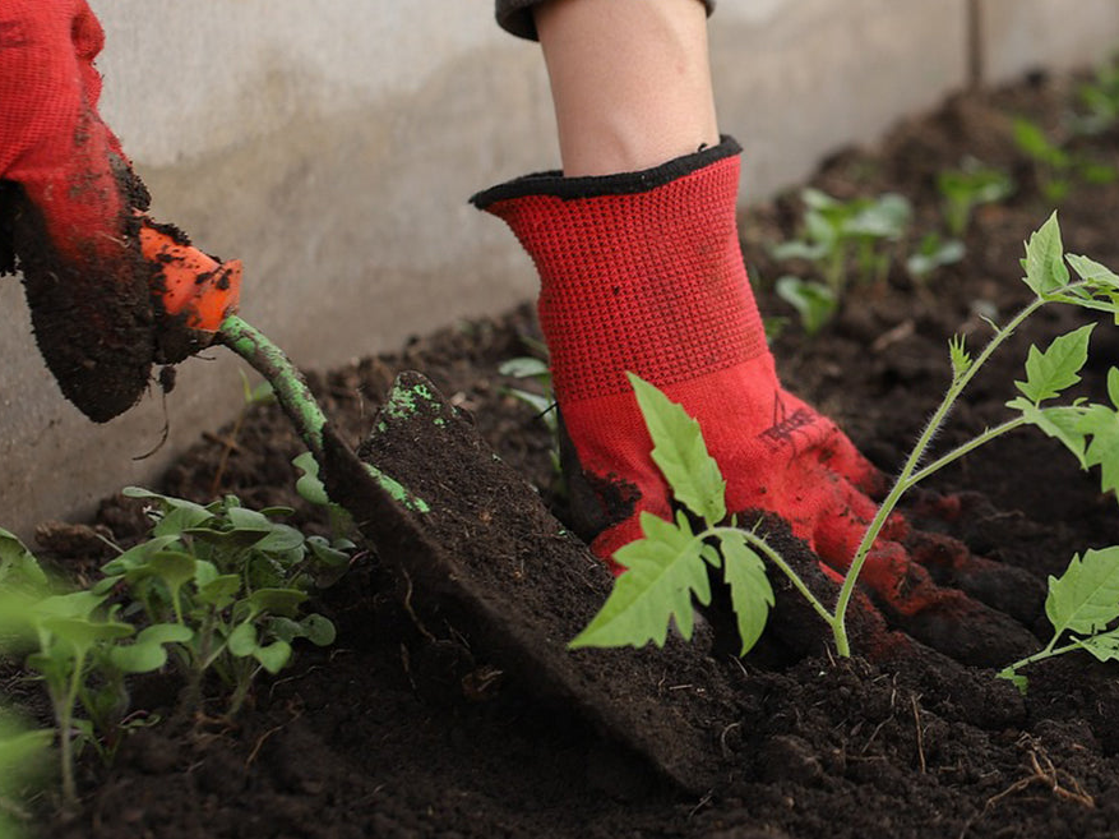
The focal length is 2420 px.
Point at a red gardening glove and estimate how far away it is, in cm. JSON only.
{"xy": [716, 370], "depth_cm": 81.0}
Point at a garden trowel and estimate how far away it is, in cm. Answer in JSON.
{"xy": [476, 543], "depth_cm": 72.5}
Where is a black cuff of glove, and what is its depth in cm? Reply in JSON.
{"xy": [609, 181], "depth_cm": 79.3}
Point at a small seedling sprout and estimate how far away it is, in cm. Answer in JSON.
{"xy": [1077, 428], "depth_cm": 67.7}
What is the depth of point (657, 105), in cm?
80.8
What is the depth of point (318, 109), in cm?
94.9
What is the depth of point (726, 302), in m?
0.818
